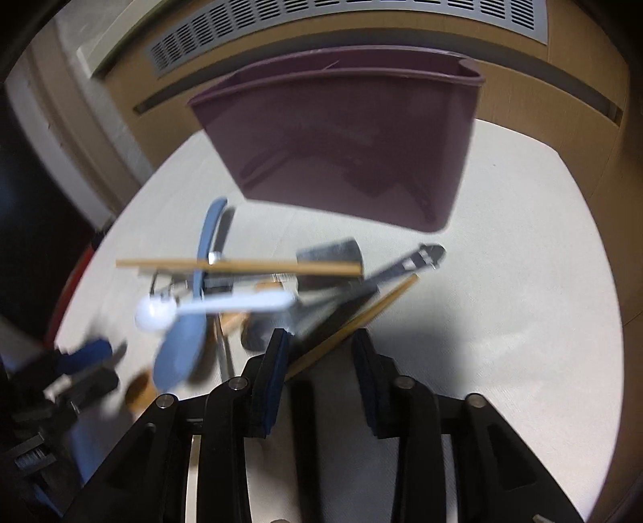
Relative to the camera, point (328, 242) is deeper than point (350, 361) by 4 centimetres.
Seen from the camera, the dark handle @ (306, 402) lies at a depth of 11 centimetres.
The distance from the camera to the maroon bin @ (342, 149) comes out to 12 centimetres.
The nearer to the camera, of point (504, 284) and point (244, 175), is point (504, 284).
